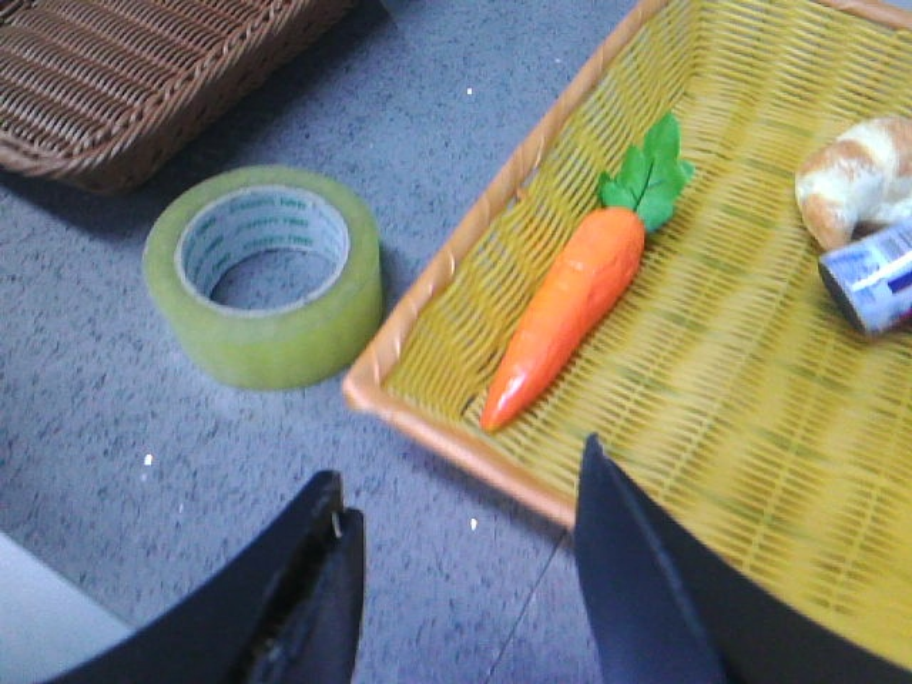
Relative to the brown basket at (111,81), which way is the orange toy carrot at (593,270) in the photo: right or left? Format: JSON
=> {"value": "right"}
Using the wrist camera's axes, express the position of the small bottle at (865,274) relative to the brown basket at (111,81) as left/right, up/down and forward/back distances. In cm, please. Count right and down and forward as positive. Format: JSON
=> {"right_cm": 41, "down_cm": 13, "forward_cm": -11}
Vertically in the image, from the tape at (245,213) to the brown basket at (111,81): up or down? Format: JSON
=> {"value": "up"}
In the camera view, which way is the bread roll at (852,184) from the tape at (245,213): left or right? Format: JSON
=> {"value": "right"}
On the screen, which way vertically is the orange toy carrot at (593,270) from the brown basket at (111,81)? Up or down? Format: JSON
=> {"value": "down"}
in the photo, does the brown basket at (111,81) have to go down or up to get to the bread roll at (852,184)? Format: JSON
=> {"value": "down"}
Check this for me: is the orange toy carrot at (593,270) narrower than 8.2 centimetres? Format: JSON
=> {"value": true}
Hey, can you tell me if the tape at (245,213) is narrower than 20 centimetres? Format: JSON
=> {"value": true}
